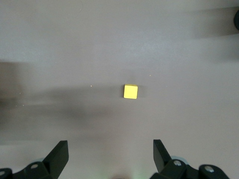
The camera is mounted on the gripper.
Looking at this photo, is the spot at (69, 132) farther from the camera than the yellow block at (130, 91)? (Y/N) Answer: Y
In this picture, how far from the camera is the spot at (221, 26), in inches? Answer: 21.4 in
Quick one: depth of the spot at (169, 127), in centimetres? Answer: 62.9 cm
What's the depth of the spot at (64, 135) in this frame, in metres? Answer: 0.656 m
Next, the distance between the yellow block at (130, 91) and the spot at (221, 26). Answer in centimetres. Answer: 42.7 cm
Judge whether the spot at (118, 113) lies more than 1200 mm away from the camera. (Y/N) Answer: N
